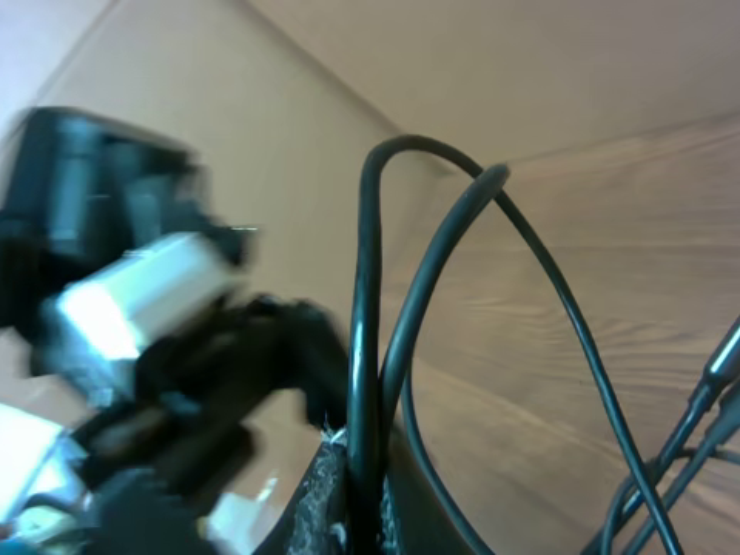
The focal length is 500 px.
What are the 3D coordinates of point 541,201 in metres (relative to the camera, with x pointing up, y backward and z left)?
(0.111, -0.721, -0.250)

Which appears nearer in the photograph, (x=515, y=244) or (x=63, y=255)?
(x=63, y=255)

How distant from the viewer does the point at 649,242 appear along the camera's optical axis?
526 millimetres

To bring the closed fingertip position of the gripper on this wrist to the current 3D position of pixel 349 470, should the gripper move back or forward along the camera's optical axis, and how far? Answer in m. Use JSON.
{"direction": "back", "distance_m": 0.017}

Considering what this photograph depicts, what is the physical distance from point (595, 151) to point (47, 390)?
91.8 cm

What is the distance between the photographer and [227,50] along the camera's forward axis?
0.892m

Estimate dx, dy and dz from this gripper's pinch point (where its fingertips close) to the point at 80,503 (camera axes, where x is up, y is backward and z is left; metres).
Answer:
(-0.040, -0.071, 0.097)

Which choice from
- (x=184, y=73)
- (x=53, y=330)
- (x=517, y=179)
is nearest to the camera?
(x=53, y=330)

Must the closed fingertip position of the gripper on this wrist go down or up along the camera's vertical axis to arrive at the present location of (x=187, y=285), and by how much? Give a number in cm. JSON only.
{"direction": "up", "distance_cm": 3.2}

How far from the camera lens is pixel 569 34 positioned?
1.765 feet

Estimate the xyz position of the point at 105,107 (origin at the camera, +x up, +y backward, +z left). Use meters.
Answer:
(0.286, -0.838, 0.443)

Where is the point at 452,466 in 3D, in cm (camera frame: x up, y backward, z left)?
(-22.5, -59.3, -9.8)

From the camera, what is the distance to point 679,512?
37.3 centimetres

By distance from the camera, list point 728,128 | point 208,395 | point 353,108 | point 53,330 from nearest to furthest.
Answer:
point 208,395 < point 53,330 < point 728,128 < point 353,108

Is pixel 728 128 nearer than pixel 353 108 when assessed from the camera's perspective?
Yes

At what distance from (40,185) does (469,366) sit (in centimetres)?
54.6

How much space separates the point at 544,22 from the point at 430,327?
1.460ft

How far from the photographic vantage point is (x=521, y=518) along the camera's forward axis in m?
0.479

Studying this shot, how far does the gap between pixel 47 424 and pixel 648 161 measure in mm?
971

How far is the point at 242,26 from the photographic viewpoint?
89.7 centimetres

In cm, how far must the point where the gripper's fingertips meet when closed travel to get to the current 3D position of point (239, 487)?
99.7

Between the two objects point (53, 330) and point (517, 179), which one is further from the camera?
point (517, 179)

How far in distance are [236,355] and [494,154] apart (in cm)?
72.8

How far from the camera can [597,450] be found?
17.84 inches

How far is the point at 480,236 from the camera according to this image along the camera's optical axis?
80.5cm

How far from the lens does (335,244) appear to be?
1004mm

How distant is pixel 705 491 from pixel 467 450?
0.856 feet
